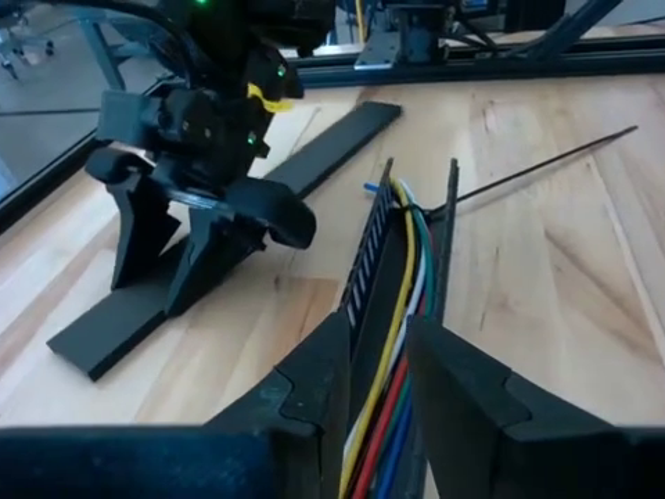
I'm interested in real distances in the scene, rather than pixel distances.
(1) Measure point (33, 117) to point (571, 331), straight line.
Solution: 363.5 cm
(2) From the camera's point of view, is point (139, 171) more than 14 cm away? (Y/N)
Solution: Y
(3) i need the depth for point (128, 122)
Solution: 26.9 cm
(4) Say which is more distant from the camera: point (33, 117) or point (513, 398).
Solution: point (33, 117)
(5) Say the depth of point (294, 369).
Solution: 7.4 cm
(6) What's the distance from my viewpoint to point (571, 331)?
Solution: 25.3 cm
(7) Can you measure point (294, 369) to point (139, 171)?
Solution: 27.0 cm
